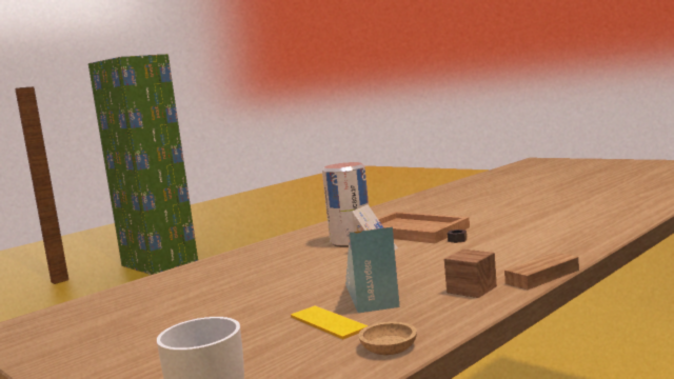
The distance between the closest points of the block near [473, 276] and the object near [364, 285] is 6.0 cm.
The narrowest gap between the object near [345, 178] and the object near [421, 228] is 0.5 cm.
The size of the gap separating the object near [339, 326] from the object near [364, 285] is 2.2 cm.
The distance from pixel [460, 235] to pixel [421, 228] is 8.9 cm.
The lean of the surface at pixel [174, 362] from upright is 1 deg.
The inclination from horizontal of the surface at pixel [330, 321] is 0 deg.
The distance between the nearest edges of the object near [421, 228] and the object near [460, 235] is 0.8 cm.
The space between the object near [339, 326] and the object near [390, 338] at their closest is 2.2 cm.
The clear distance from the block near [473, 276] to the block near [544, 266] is 1.3 cm.
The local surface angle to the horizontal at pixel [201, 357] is 89 deg.
